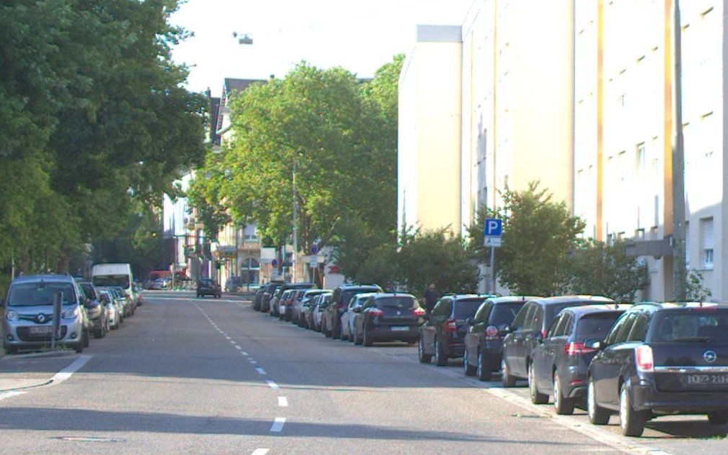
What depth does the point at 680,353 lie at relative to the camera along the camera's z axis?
87.7ft

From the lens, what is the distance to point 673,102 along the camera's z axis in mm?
77009

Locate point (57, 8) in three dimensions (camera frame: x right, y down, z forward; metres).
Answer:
(-5.63, -3.99, 45.68)

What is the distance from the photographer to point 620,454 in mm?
25169

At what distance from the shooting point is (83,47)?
4534 centimetres

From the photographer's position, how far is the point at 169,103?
225 feet

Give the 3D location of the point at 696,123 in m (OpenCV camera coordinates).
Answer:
(9.92, -3.07, 73.40)

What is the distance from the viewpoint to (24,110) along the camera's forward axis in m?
44.1

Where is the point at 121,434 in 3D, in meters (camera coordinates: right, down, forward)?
(-2.49, 2.11, 25.29)

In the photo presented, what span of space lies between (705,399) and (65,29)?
2054 centimetres

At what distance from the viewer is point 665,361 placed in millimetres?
26833

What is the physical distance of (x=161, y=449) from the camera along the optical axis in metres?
23.0

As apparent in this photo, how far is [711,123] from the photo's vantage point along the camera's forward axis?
224 ft
